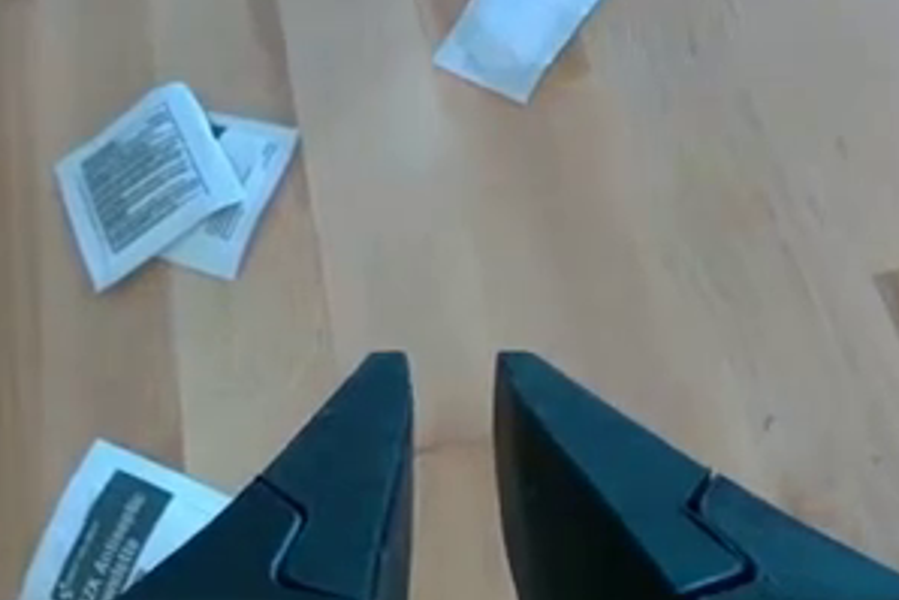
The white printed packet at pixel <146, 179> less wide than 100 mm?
yes

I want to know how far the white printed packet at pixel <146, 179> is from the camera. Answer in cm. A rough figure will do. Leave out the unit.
30

